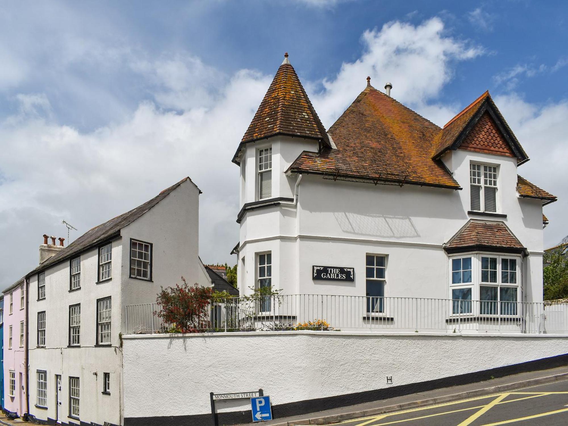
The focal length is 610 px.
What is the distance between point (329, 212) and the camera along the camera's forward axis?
1948 centimetres

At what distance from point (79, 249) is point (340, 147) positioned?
35.2ft

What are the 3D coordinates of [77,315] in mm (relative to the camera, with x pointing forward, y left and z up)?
(23328, 7945, -3937)

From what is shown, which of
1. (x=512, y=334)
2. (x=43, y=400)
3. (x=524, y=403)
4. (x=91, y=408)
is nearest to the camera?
(x=524, y=403)

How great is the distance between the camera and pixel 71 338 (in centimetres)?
2377

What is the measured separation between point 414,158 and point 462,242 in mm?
3421

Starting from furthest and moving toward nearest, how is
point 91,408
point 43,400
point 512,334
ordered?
point 43,400
point 91,408
point 512,334

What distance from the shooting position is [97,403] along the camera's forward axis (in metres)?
20.3

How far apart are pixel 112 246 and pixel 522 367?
13607mm

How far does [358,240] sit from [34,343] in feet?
58.9

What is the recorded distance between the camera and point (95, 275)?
71.8 ft

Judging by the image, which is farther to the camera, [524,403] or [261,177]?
[261,177]

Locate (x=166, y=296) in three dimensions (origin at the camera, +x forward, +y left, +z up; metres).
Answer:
(17.69, 3.42, -2.45)

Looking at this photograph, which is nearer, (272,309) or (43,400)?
(272,309)

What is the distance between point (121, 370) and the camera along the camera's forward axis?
18.5m

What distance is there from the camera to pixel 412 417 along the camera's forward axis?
1441cm

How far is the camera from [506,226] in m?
21.0

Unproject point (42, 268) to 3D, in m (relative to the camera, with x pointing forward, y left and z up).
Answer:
(27.81, 11.06, -2.53)

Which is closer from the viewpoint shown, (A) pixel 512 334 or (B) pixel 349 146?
(A) pixel 512 334

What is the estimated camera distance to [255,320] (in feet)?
59.1

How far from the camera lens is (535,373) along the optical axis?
17.5 meters

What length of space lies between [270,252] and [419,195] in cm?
548

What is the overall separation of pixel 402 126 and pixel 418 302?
698cm
